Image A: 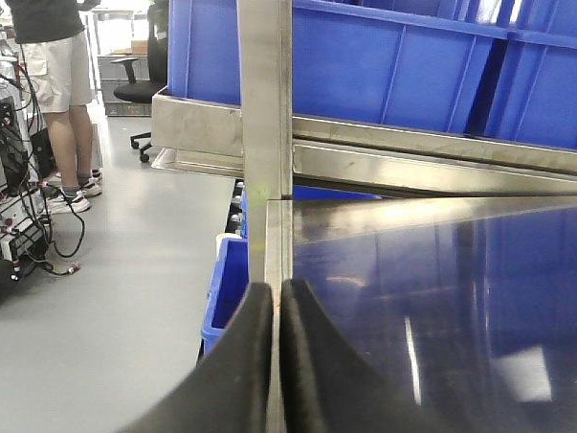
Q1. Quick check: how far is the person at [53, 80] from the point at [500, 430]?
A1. Approximately 259.2 cm.

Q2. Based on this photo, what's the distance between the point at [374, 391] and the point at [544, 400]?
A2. Approximately 30.0 cm.

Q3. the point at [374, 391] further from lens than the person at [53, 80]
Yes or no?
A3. No.

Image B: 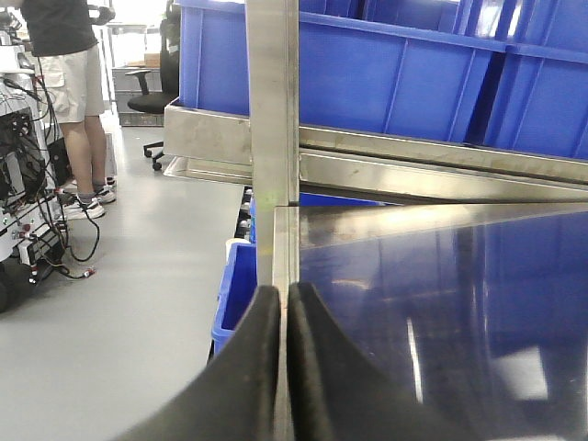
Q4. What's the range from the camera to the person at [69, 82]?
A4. Approximately 240.6 cm.

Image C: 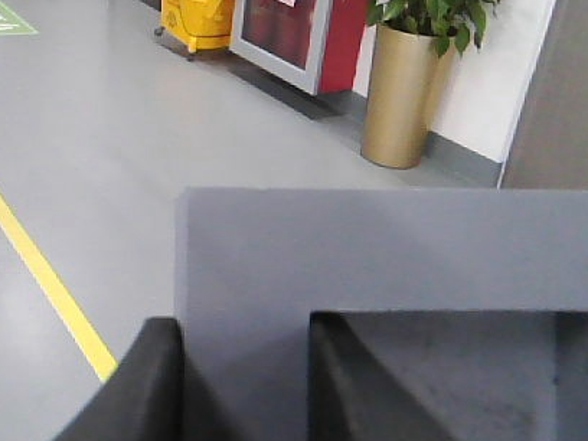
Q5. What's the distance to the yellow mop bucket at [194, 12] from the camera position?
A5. Approximately 359.3 cm.

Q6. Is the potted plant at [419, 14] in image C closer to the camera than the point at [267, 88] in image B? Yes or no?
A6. No.

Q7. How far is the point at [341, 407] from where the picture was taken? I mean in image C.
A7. Approximately 9.5 cm.

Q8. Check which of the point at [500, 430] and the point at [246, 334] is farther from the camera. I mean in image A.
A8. The point at [500, 430].

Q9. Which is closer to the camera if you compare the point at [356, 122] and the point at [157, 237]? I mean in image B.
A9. The point at [356, 122].

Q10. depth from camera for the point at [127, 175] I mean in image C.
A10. Approximately 244.9 cm.

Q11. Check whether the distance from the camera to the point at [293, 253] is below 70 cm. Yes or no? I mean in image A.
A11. Yes.

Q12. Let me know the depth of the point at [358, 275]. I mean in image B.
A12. Approximately 46.1 cm.

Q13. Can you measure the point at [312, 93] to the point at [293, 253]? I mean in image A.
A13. Approximately 29.1 cm.

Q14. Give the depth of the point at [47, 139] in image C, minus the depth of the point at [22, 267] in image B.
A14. 73.6 cm.

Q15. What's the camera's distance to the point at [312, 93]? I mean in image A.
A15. Approximately 69.1 cm.

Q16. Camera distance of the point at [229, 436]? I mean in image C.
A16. Approximately 11.7 cm.

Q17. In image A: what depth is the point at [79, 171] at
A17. Approximately 278.3 cm.

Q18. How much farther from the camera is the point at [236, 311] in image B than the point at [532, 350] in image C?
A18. 92.1 cm.

